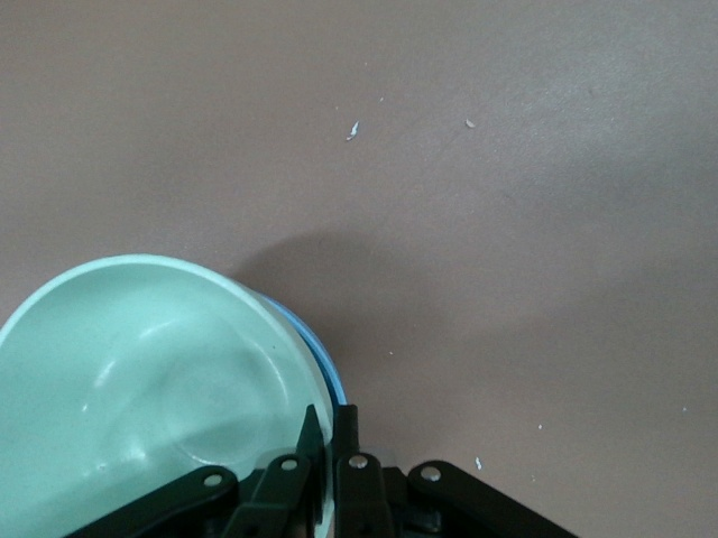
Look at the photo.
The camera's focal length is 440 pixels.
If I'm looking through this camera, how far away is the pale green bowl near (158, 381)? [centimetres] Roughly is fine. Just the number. 19
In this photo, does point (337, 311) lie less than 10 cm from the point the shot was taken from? no
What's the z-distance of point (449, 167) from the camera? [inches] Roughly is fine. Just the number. 8
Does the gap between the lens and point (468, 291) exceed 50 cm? no
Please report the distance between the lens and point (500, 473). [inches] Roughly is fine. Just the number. 9
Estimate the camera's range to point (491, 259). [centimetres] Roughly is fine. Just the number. 22
